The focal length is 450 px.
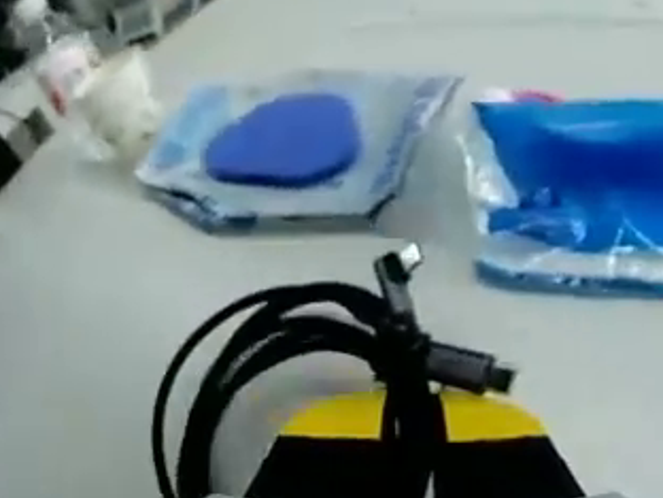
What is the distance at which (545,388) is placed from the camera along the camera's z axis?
126 millimetres

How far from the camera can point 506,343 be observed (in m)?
0.142

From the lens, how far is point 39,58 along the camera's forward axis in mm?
315

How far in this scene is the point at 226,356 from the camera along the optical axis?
0.519ft

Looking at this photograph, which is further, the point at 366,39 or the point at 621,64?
the point at 366,39

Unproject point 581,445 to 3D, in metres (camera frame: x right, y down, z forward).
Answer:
(0.070, 0.061, 0.109)

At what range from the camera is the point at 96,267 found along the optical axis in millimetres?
274

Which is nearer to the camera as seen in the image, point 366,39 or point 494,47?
point 494,47

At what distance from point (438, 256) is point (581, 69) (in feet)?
0.510

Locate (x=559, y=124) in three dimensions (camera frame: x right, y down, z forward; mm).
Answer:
(82, -44, 143)

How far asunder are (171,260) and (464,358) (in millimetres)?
183

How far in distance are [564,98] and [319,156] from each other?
137 mm

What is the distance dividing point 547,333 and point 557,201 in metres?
0.049

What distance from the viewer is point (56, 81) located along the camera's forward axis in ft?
1.064

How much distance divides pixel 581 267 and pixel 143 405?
0.189 meters

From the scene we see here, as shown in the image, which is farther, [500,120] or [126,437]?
[126,437]

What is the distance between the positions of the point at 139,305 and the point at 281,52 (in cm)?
27.9

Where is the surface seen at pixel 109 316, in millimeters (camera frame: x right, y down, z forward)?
(-128, 41, 235)

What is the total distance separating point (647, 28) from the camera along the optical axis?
224mm

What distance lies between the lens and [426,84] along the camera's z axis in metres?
0.231

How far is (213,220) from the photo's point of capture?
244 millimetres

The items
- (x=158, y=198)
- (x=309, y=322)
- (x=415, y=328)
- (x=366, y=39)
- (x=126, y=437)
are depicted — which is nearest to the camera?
(x=415, y=328)

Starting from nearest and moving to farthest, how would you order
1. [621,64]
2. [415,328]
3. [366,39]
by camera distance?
[415,328] → [621,64] → [366,39]
